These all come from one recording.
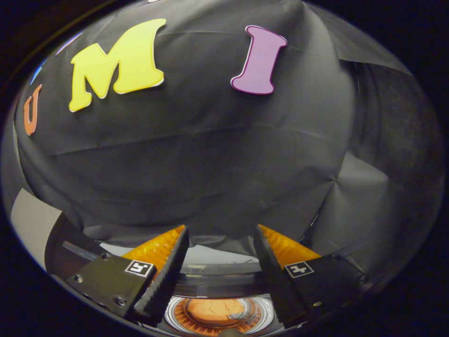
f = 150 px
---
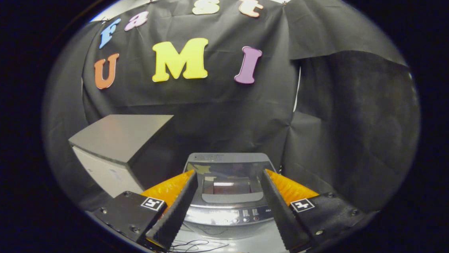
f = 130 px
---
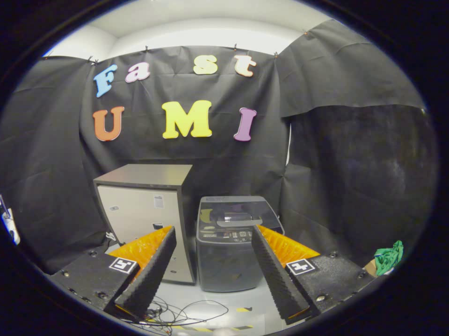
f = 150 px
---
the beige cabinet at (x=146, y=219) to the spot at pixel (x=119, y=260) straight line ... 48.7 centimeters
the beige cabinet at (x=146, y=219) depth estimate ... 46.7 centimeters
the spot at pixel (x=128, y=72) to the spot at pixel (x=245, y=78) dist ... 93.6 centimeters
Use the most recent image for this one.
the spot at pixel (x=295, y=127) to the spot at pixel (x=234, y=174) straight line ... 61.7 centimeters
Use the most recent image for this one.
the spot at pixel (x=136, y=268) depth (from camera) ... 5.8 centimeters
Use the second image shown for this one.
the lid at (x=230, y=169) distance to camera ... 49.3 centimeters
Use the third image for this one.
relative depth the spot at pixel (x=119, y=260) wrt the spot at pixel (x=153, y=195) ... -38.8 centimeters
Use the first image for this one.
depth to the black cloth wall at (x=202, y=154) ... 47.5 centimeters
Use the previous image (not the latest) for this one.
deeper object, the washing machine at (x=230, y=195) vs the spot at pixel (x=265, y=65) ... the spot at pixel (x=265, y=65)
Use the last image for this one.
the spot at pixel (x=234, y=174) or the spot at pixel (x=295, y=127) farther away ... the spot at pixel (x=234, y=174)
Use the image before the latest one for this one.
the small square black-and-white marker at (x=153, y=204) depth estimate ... 6.5 centimeters
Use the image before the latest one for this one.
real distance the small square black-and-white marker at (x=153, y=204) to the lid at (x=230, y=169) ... 45.4 centimeters
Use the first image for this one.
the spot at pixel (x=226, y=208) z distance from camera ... 66.3 centimeters
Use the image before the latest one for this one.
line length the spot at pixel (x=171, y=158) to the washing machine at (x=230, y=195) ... 25.5 centimeters
